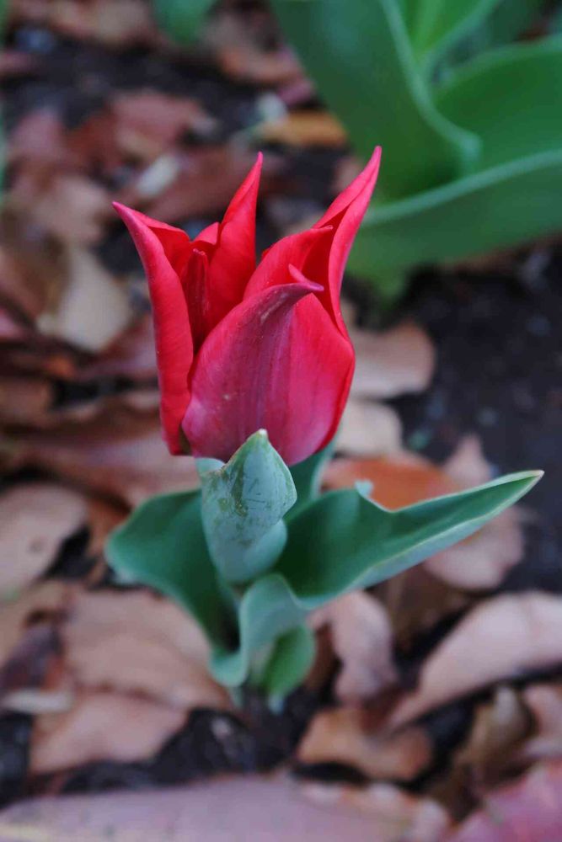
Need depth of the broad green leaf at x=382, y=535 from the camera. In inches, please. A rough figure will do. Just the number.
10
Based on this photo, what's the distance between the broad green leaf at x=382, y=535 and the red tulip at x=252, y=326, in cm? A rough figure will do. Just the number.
6
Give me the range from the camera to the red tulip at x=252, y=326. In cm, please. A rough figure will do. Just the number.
21
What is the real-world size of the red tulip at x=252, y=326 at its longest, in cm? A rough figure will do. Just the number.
6
